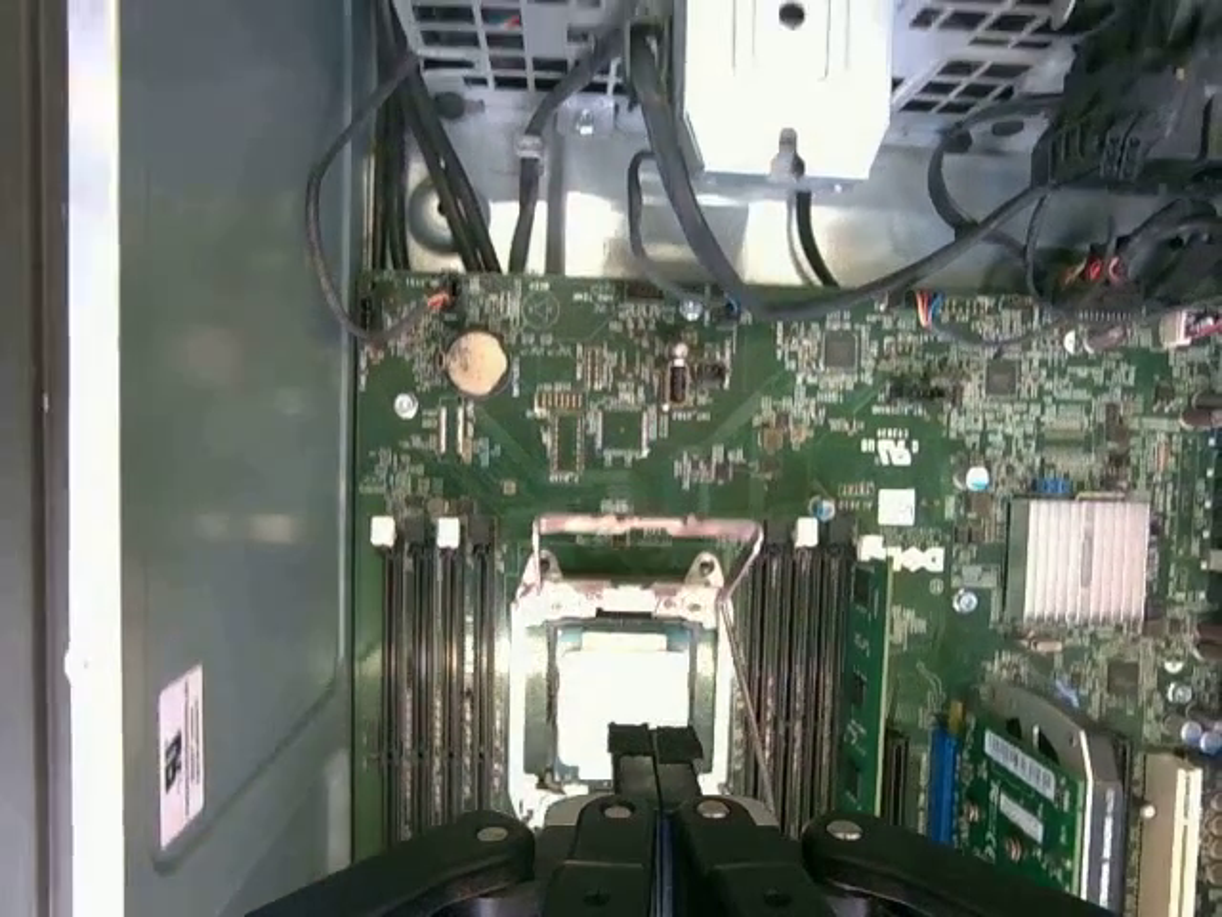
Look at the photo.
[request] What's the range from the camera to the heatsink at (1079, 553) in inches? No need to be exact. Don't use digits.
[reply] ten inches
[request] Is the width of the heatsink at (1079, 553) above 1 inch?
[reply] yes
[request] How far is the green board at (863, 415) from me, looking through this camera in inches? No need to be exact. Don't use digits.
[reply] ten inches
[request] What is the direct line distance between the green board at (863, 415) and the motherboard at (884, 553) in inches? No need to be exact. Don't use digits.
[reply] two inches
[request] Along the viewing direction, how far away is the motherboard in inches? No need to be exact. Don't use digits.
[reply] ten inches
